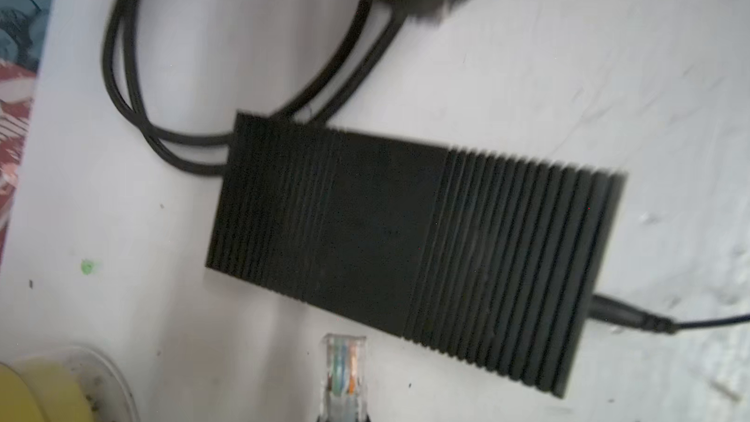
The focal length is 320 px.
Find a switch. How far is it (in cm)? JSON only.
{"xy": [419, 253], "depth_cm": 11.2}
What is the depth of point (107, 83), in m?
0.19
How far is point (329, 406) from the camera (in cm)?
8.3
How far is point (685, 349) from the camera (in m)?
0.11
